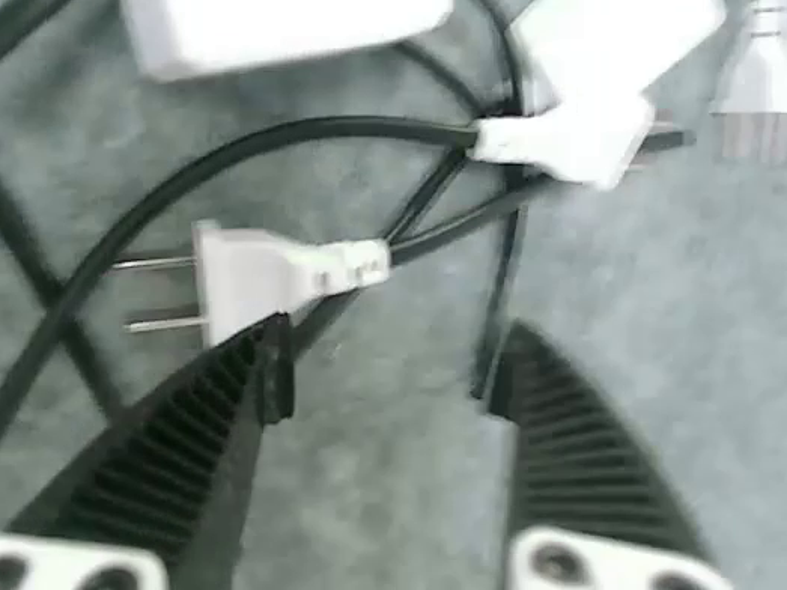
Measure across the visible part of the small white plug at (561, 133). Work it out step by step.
True size ~ 1.9 cm
Opposite edges: (560, 104), (564, 180)
Apparent size = sqrt((564 - 560)**2 + (180 - 104)**2) = 76 px
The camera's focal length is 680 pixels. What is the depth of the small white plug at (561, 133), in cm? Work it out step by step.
Distance from the camera = focal length * true size / apparent size = 680 * 1.9 / 76 = 17.0 cm
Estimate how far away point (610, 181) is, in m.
0.18
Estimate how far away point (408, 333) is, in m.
0.17
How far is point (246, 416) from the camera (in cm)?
10.3
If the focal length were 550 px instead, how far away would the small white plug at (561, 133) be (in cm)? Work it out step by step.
Distance from the camera = focal length * true size / apparent size = 550 * 1.9 / 76 = 13.8 cm
